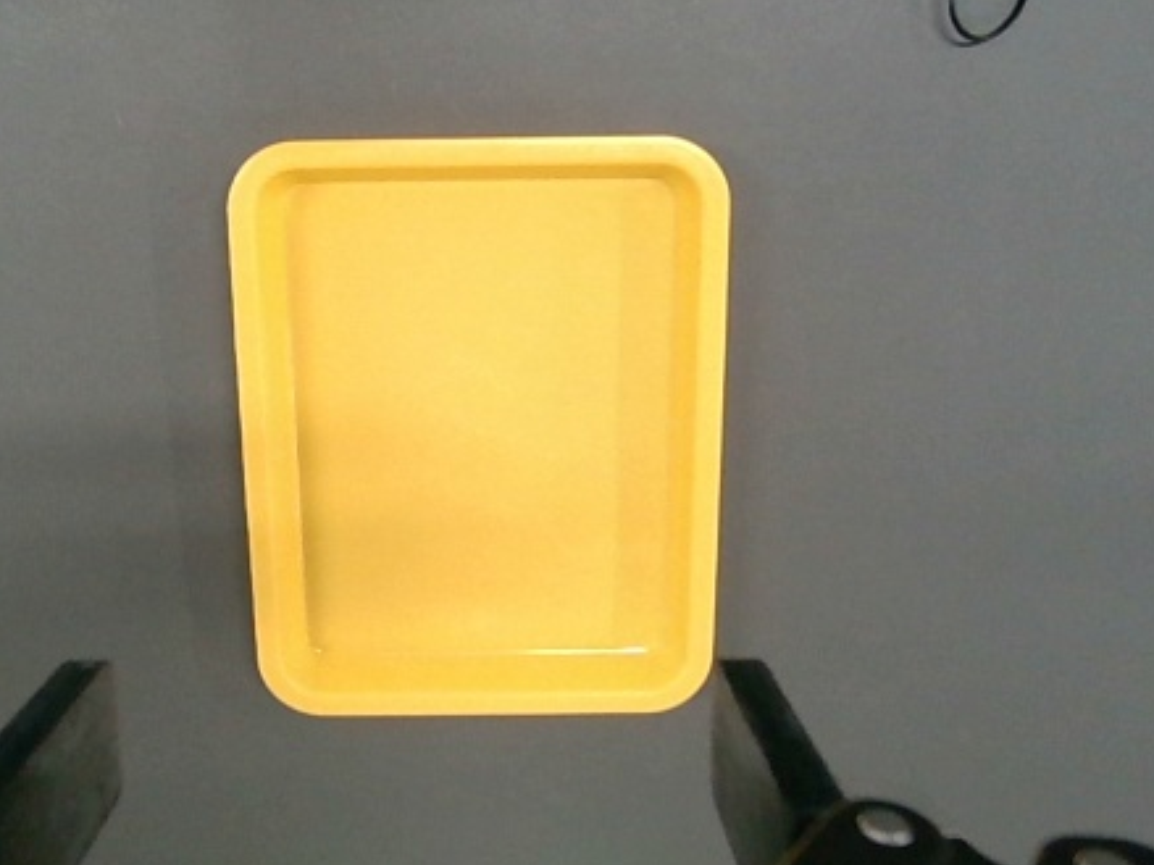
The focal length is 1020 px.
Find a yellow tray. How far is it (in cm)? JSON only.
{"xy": [482, 322], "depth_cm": 57.5}
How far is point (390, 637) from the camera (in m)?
0.619
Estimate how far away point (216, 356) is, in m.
0.585
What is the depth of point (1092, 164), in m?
0.553
